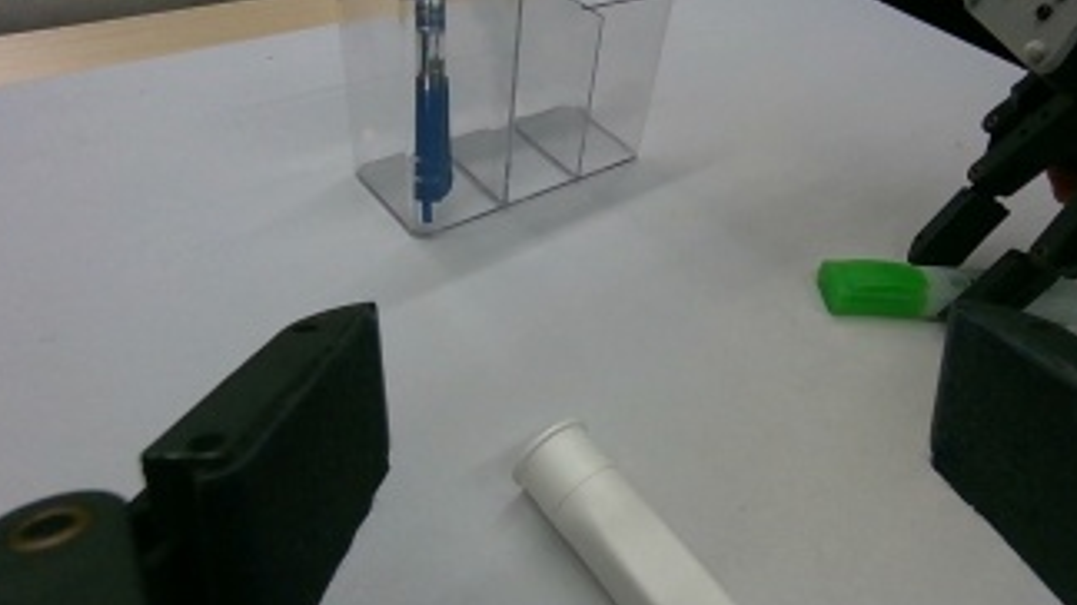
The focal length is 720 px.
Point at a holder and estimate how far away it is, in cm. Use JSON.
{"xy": [553, 4], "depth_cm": 26.2}
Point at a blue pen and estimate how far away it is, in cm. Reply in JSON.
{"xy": [430, 81], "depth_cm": 24.9}
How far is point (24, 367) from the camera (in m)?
0.223
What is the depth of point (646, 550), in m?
0.186
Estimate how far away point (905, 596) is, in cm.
21.1
